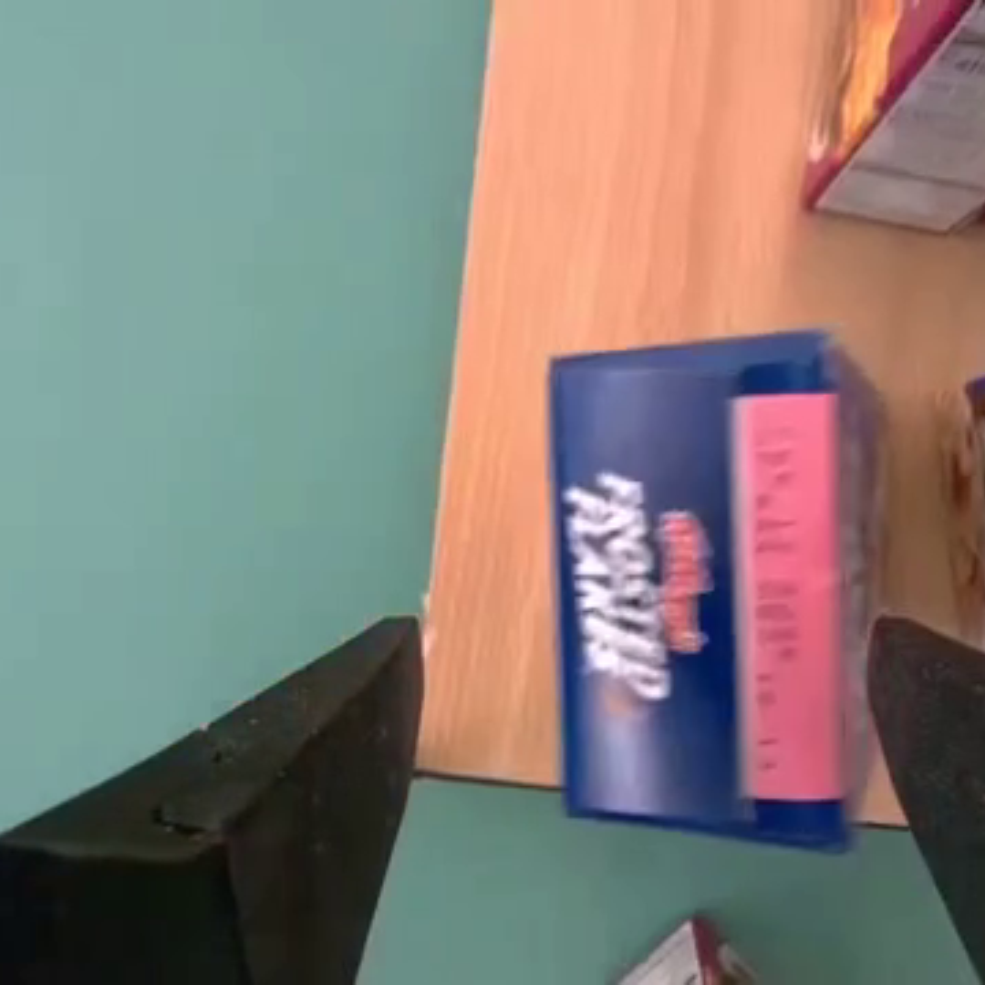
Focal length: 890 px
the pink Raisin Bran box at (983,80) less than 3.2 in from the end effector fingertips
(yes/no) no
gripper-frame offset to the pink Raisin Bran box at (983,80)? right: 2.5 in; up: 2.9 in; forward: 3.0 in
